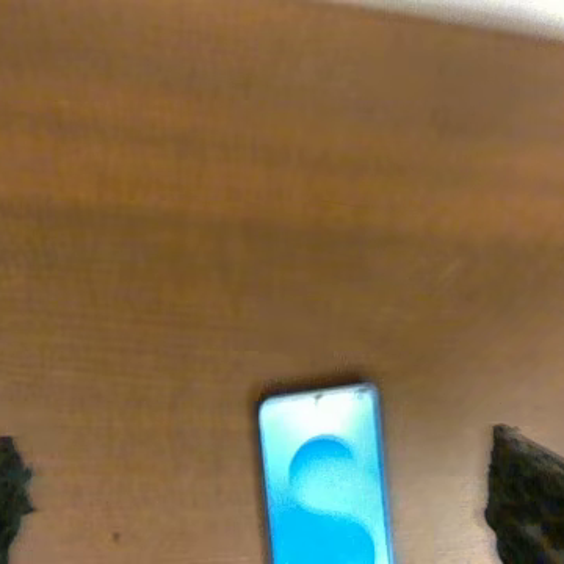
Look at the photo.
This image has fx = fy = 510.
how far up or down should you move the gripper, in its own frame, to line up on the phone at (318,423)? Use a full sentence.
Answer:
For the arm to point straight at the phone at (318,423), its up/down shift in the tool frame is 0.139 metres down.
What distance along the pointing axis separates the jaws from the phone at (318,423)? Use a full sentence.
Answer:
Only counting the approach direction, the phone at (318,423) is forward of the fingertip plane by 0.168 metres.
